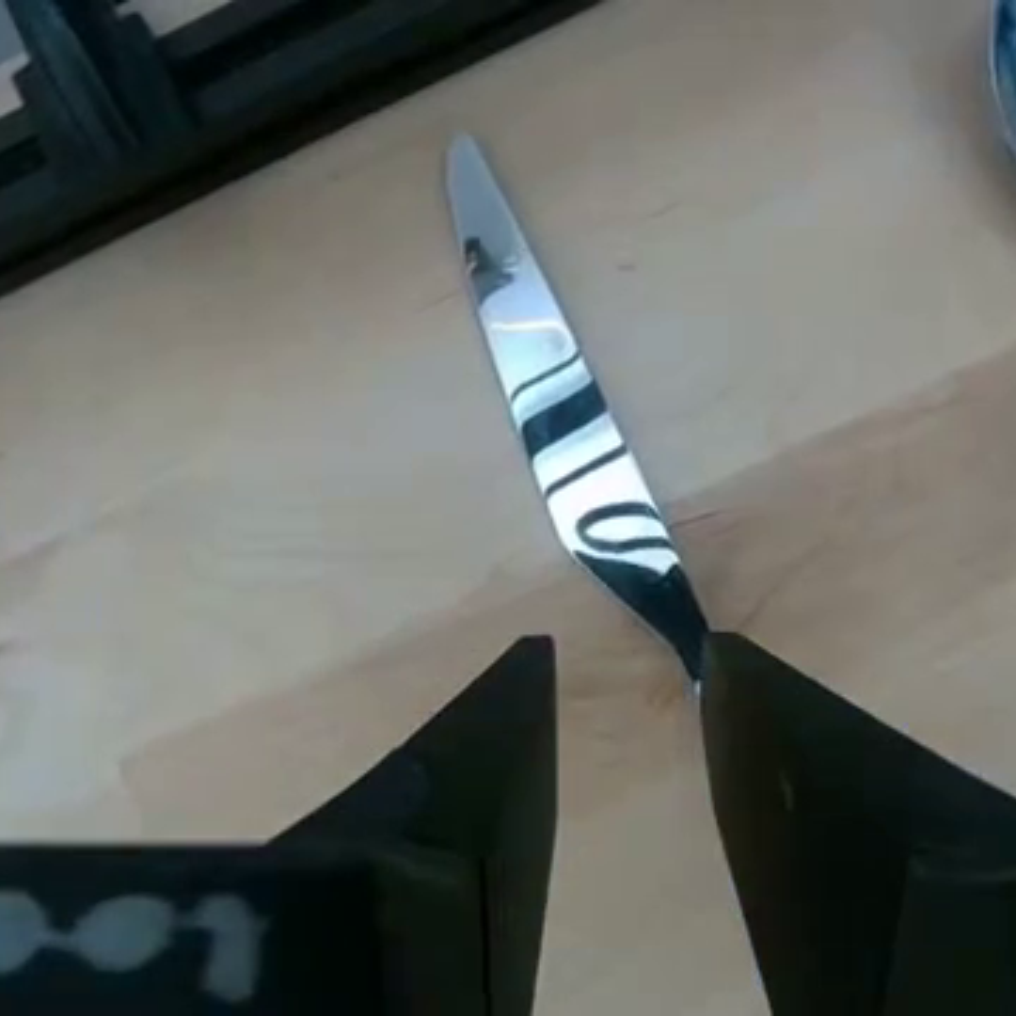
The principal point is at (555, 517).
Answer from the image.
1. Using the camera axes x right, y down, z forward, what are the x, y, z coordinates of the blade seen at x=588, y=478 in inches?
0.3, -0.3, 6.7
